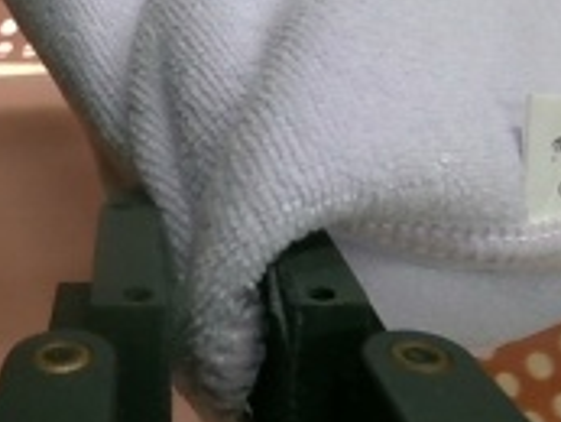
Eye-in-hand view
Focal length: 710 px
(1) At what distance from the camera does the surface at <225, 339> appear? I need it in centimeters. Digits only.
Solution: 9.1
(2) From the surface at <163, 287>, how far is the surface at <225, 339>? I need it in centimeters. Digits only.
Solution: 1.4
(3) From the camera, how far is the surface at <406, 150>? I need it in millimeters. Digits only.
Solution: 101
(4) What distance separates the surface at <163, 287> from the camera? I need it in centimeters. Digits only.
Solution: 8.1
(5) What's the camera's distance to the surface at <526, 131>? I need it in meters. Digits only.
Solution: 0.141
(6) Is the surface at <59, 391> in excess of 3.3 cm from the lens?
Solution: Yep.
